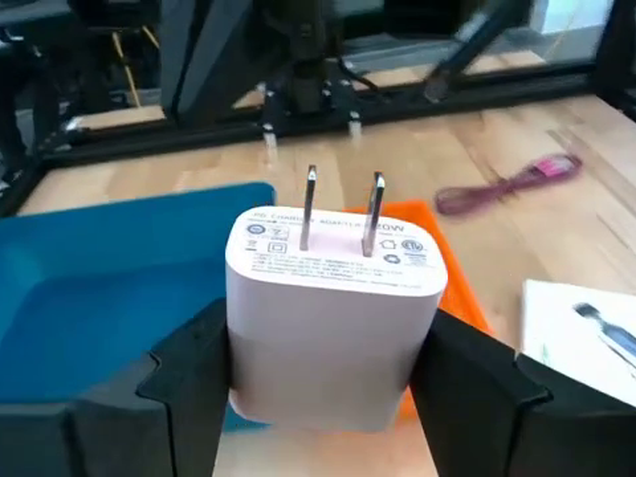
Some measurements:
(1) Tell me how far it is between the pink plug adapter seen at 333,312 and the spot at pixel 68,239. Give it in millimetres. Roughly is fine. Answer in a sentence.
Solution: Measured point to point, the pink plug adapter seen at 333,312 and the spot at pixel 68,239 are 355 mm apart.
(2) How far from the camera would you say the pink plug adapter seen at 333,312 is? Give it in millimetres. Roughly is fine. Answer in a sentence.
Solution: Looking through the camera, the pink plug adapter seen at 333,312 is about 83 mm away.
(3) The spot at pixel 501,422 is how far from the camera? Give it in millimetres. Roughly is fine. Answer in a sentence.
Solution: The depth of the spot at pixel 501,422 is 65 mm.
